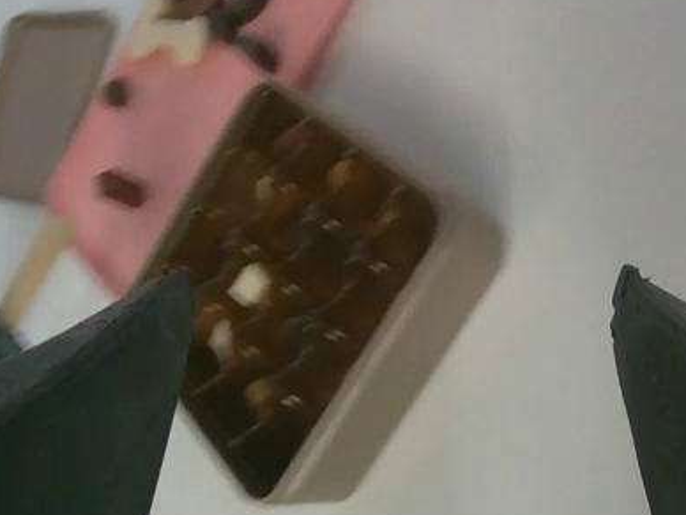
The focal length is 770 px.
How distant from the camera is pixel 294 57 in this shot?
0.529 meters

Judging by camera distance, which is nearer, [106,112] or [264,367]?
[264,367]

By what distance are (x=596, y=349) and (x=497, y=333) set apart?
5.3 cm

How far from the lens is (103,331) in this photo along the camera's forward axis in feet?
0.371

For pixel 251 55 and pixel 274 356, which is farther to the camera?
pixel 251 55

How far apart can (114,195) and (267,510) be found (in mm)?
262

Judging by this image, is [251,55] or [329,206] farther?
[251,55]

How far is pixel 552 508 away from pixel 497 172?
0.172m

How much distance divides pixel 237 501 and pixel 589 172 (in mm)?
285

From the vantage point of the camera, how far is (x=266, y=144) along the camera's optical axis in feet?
1.555

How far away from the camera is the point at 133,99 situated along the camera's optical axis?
0.644m

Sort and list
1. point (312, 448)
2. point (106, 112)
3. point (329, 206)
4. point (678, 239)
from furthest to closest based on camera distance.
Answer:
point (106, 112), point (329, 206), point (312, 448), point (678, 239)

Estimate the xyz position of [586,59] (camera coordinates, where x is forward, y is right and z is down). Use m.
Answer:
(0.387, 0.129, -0.105)

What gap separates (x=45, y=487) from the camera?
93mm

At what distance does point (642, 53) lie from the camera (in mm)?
367

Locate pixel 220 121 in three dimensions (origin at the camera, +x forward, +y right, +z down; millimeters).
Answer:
(565, -89, -101)

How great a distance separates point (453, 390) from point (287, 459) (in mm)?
99

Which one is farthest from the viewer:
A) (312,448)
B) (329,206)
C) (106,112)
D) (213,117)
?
(106,112)

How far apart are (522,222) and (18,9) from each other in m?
0.659

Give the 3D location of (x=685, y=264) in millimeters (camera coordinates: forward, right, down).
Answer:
(336, 156, 3)

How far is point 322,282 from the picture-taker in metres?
0.420

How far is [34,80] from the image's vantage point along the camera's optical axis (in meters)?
0.760

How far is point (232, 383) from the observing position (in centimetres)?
45.2
